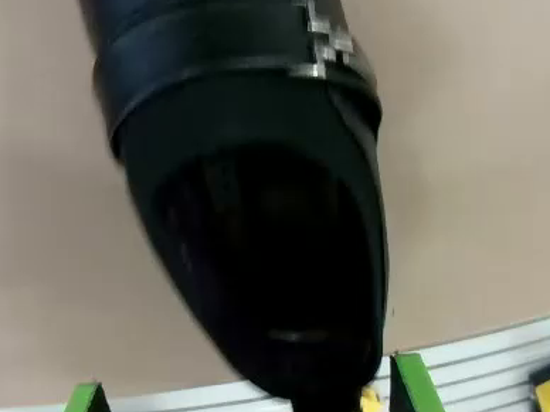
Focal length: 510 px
Question: Which is closer to where the photo was taken from, the shoe at (238, 170) or the spot at (111, 395)?
Answer: the shoe at (238, 170)

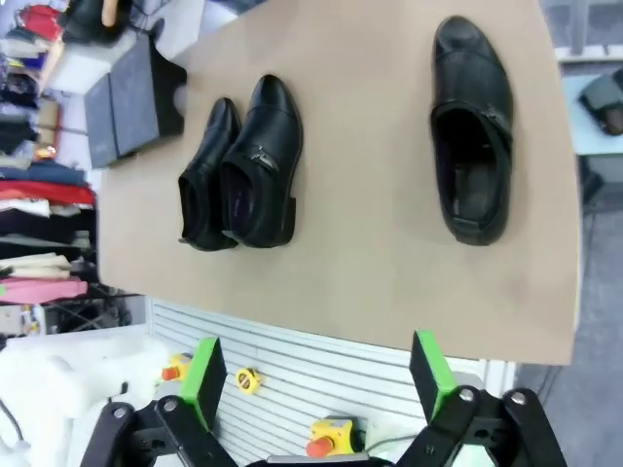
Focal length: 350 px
Question: Which is closer to where the photo was taken from, the single shoe at (472, 146) or the spot at (134, 62)?
Answer: the single shoe at (472, 146)

